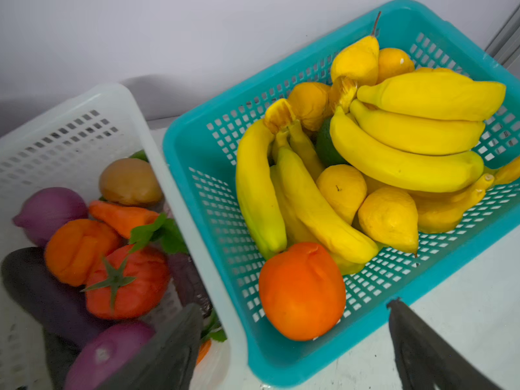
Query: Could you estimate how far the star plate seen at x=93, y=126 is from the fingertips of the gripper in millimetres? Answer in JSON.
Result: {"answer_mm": null}
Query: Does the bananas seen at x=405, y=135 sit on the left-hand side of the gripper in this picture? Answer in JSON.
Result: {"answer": false}
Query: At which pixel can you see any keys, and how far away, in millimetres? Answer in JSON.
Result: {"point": null, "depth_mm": null}
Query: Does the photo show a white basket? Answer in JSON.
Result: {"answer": true}
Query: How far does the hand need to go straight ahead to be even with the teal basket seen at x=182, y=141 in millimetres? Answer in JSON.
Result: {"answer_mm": 180}
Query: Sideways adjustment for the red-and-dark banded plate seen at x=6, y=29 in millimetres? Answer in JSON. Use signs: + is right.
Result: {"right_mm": null}
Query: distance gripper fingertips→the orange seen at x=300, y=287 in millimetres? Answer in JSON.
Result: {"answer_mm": 79}
